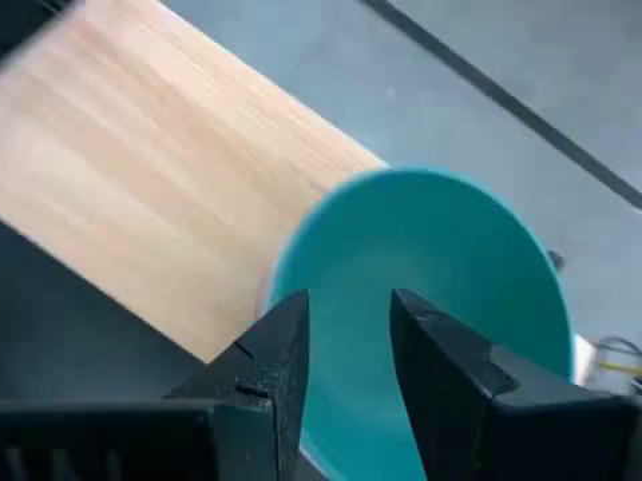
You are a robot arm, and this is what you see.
How much farther into the scene does the spot at x=357, y=86 lie than the spot at x=442, y=262?

130.2 centimeters

Work out which of the spot at x=472, y=146 and the spot at x=258, y=177 is closer to the camera.

The spot at x=258, y=177

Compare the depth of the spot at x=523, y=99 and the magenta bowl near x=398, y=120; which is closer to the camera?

I can't see the magenta bowl here.

